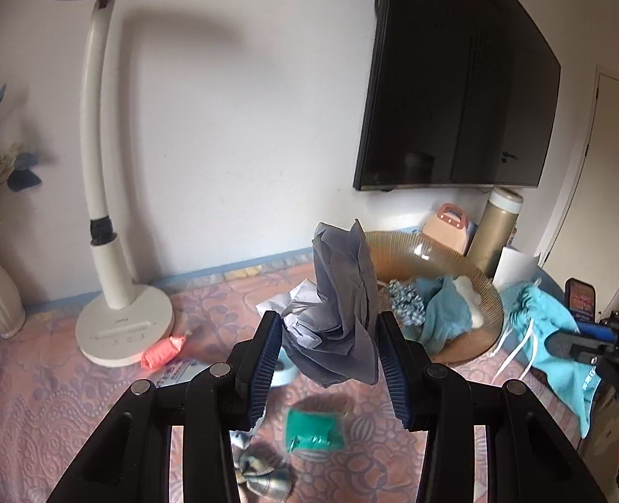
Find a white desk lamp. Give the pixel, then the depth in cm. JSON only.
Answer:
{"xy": [123, 329], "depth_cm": 28.5}

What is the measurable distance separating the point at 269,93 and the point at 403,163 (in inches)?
9.12

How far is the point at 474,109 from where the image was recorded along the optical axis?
0.412 meters

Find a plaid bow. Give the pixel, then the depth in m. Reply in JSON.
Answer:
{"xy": [265, 476], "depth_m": 0.179}

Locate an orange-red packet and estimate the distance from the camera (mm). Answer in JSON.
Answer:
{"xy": [163, 351], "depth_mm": 252}

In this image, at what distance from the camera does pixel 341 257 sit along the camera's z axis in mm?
105

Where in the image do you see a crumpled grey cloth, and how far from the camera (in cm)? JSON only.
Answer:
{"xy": [344, 311], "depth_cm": 10.3}

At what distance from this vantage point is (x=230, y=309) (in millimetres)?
364

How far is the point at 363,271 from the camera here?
11.2cm

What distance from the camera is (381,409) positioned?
258 mm

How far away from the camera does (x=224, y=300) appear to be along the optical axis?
1.238ft

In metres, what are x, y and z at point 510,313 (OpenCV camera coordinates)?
(0.312, 0.099, 0.338)

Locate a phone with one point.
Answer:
(580,302)

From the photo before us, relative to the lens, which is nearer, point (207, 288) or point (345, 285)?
point (345, 285)

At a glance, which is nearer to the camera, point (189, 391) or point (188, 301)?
point (189, 391)

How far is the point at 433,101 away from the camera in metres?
0.359

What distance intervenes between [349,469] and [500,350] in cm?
28.1

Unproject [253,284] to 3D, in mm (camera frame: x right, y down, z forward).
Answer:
(-86, 50, 413)

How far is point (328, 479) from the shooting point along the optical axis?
0.624 feet

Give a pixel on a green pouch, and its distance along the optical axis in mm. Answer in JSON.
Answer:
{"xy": [315, 429], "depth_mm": 213}

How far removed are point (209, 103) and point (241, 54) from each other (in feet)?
0.271

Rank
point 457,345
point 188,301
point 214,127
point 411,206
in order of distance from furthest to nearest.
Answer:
point 411,206 > point 188,301 > point 214,127 > point 457,345

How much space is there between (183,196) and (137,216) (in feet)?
0.259
